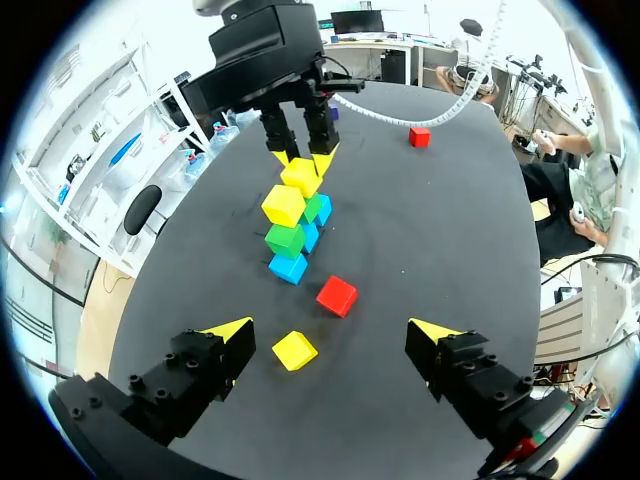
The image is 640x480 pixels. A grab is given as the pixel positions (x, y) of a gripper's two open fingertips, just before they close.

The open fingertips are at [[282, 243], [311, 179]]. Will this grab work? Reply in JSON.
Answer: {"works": true}

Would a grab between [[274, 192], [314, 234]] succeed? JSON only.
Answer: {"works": true}

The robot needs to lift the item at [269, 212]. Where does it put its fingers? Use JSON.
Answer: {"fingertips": [[266, 228], [315, 179]]}

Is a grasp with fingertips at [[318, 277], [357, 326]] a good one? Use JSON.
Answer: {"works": true}

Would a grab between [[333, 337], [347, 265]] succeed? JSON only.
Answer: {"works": true}

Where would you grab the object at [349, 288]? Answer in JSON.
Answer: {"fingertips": [[319, 287], [359, 312]]}

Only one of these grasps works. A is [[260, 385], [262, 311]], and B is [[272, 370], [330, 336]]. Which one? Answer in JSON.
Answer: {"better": "B", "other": "misses"}

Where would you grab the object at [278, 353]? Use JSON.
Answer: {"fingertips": [[280, 365], [317, 336]]}

